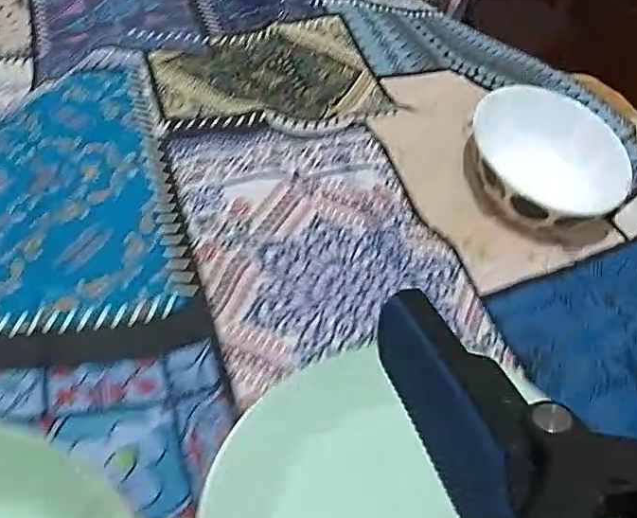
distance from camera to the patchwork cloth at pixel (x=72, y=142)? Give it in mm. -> Roughly 404 millimetres.
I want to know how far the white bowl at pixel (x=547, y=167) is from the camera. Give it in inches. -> Roughly 19.1 inches.
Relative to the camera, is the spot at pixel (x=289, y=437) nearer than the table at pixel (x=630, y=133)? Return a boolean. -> True
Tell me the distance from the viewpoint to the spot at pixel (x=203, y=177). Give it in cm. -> Roughly 39.8 centimetres.
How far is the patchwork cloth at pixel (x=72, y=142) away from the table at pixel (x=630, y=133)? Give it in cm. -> Roughly 48.9 centimetres.
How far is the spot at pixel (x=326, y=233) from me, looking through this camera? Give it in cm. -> Roughly 38.9 centimetres.
